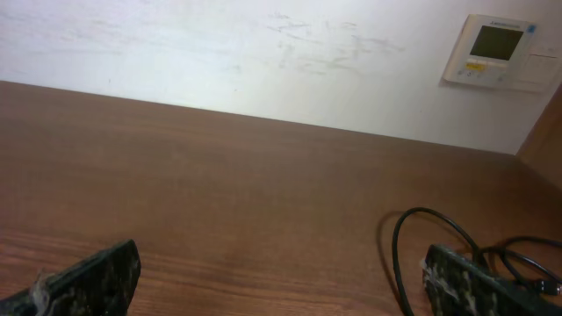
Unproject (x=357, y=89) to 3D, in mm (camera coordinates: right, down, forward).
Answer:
(167, -143, 601)

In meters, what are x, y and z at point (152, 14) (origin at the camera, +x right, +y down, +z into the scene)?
(-0.239, -0.270, 0.535)

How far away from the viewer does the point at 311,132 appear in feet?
1.98

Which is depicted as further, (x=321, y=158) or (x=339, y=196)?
(x=321, y=158)

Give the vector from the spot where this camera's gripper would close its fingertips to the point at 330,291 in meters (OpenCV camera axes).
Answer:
(0.051, 0.098, 0.185)

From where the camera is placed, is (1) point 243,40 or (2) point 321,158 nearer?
(2) point 321,158

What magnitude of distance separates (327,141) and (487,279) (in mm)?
515

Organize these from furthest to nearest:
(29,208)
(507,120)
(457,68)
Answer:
(507,120) > (457,68) > (29,208)

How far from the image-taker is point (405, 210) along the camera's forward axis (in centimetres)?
41.4

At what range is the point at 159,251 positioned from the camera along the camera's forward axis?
29.2 cm

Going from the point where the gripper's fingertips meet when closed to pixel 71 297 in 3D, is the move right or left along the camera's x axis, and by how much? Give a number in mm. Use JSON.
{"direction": "left", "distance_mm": 48}

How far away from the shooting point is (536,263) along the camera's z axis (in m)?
0.35

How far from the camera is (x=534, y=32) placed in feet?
1.76

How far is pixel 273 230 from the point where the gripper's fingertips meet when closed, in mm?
251

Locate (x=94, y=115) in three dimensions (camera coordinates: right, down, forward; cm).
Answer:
(-34.4, -7.7, 52.7)

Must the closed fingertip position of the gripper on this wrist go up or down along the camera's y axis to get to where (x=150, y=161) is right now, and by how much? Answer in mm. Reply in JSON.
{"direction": "up", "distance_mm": 28}

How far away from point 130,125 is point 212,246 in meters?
0.32

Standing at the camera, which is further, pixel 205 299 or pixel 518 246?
pixel 518 246

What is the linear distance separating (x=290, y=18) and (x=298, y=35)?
0.110ft

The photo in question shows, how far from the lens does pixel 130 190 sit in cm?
36.7

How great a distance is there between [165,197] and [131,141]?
0.528 ft

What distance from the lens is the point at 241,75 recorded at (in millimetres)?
592

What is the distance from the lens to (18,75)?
0.59 metres

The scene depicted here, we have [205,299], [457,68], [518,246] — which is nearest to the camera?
[205,299]

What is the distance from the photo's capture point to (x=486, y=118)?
0.62 metres

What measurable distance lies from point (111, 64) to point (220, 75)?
0.740 ft

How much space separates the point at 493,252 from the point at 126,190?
0.48m
